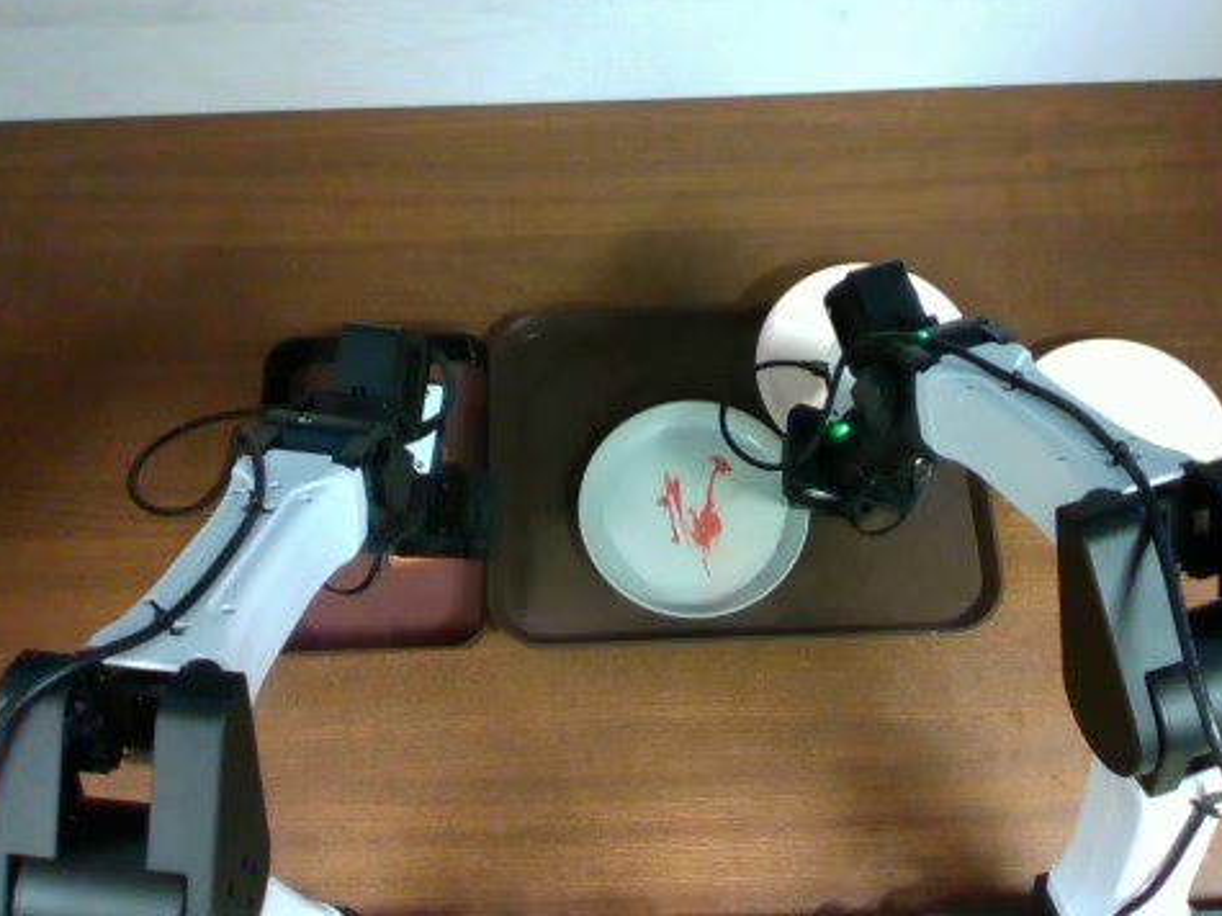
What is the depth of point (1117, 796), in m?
0.572
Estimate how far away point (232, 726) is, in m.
0.445
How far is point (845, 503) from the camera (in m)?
0.852
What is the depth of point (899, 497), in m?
0.861
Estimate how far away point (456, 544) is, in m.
0.809
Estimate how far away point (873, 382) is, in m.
0.702
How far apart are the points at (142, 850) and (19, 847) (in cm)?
4.4
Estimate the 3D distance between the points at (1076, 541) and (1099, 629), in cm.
3.9
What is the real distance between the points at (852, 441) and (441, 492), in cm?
28.7
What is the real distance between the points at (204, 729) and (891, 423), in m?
0.438
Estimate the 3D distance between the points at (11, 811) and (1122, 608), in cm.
44.9
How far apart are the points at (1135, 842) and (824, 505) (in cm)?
34.1
